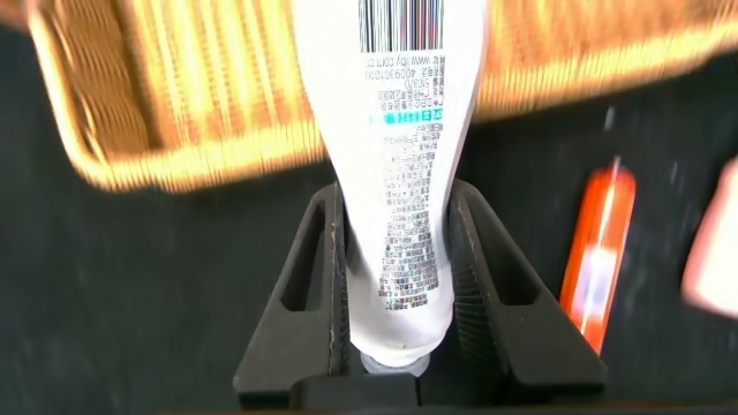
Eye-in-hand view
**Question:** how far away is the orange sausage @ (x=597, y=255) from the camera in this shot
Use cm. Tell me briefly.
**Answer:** In camera coordinates, the orange sausage @ (x=597, y=255) has a depth of 23.1 centimeters.

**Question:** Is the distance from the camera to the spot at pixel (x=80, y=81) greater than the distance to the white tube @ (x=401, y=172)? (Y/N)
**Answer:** Y

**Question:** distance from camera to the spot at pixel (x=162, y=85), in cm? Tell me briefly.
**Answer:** The camera is separated from the spot at pixel (x=162, y=85) by 25.0 centimeters.

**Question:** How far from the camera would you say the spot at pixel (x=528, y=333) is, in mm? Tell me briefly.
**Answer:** Along the camera's viewing axis, the spot at pixel (x=528, y=333) is 73 millimeters out.

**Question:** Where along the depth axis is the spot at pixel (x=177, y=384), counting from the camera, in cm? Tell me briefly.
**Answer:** The distance from the camera to the spot at pixel (x=177, y=384) is 26.1 centimeters.

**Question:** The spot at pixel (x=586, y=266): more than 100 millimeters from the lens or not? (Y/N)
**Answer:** Y

